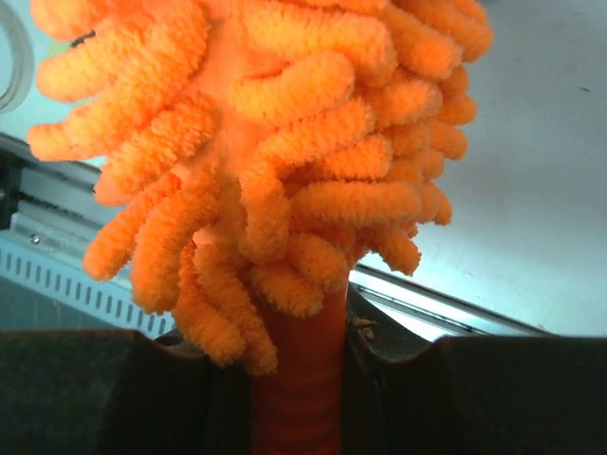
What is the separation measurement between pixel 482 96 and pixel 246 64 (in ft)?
0.720

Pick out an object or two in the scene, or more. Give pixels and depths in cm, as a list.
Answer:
- fluff (284, 142): 6.7 cm

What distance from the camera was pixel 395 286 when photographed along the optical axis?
272 millimetres

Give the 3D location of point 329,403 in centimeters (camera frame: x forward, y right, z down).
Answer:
(8.6, 0.6, 3.9)

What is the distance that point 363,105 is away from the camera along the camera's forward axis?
6.5 cm

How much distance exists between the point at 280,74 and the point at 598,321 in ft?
0.939

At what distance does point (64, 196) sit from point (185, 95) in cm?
31.3

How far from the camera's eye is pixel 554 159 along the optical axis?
0.773 ft

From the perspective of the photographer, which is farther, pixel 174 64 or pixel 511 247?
pixel 511 247

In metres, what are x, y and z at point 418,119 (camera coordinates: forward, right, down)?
(0.074, 0.023, -0.022)

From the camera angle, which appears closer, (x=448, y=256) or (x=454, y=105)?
(x=454, y=105)

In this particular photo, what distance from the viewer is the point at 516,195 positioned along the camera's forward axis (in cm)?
24.4

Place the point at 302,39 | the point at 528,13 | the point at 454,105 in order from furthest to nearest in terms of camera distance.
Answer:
the point at 528,13 → the point at 454,105 → the point at 302,39

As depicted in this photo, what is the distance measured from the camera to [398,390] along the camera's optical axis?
47 mm

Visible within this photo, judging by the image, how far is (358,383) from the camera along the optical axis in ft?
0.220

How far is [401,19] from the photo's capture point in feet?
0.221

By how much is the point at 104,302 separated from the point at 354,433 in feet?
1.049

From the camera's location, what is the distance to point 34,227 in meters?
0.331
